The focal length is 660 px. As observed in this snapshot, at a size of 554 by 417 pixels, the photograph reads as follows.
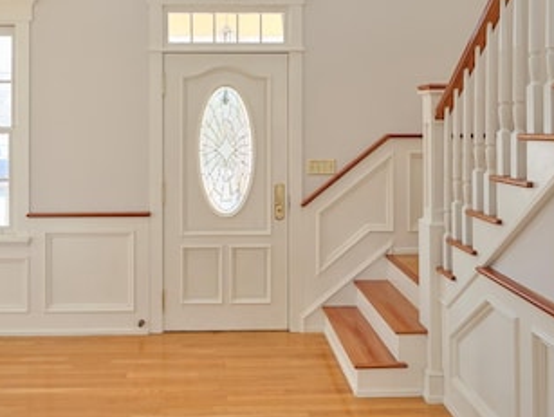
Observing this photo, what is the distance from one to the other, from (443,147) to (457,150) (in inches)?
8.9

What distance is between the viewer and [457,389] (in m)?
3.45

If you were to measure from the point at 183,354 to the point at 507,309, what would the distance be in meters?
2.23

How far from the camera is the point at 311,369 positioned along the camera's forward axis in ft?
13.5

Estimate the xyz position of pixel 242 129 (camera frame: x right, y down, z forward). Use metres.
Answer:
(-0.25, -0.57, 4.67)

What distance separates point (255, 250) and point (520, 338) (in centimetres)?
235

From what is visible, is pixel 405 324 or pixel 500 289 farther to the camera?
pixel 405 324

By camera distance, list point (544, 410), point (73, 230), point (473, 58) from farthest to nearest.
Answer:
point (73, 230) → point (473, 58) → point (544, 410)

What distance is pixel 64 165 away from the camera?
453 cm

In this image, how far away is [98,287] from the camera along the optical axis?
4.68 metres

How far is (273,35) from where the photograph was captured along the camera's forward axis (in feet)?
15.1

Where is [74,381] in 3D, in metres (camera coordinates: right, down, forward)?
(-1.17, 0.98, 3.86)

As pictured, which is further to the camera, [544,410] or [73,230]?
[73,230]

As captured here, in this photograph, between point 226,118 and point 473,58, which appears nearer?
point 473,58

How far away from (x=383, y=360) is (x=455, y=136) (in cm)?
129

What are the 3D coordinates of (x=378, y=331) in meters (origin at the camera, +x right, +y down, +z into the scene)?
(0.61, 0.73, 4.22)

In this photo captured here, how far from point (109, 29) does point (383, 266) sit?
2559mm

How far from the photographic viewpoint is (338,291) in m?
4.82

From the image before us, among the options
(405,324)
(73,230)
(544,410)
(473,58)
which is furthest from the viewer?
(73,230)

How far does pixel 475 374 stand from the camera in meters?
3.23

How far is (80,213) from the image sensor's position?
4567mm

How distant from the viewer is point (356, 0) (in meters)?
4.63

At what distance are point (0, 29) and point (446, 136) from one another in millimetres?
3056
